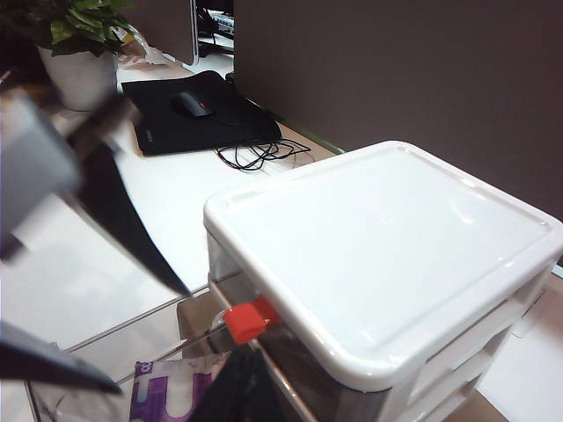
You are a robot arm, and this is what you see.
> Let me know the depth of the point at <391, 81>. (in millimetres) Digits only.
648
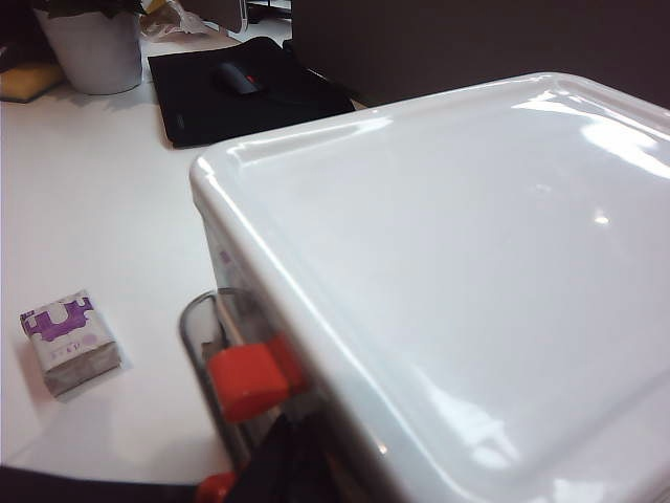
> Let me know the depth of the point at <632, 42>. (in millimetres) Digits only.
449
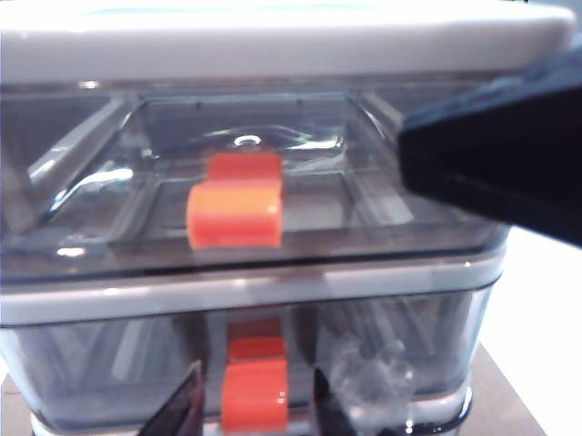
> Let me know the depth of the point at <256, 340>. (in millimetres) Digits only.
110
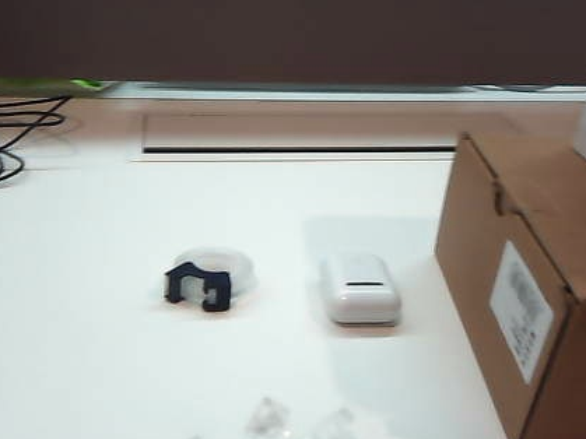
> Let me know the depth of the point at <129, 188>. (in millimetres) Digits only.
494
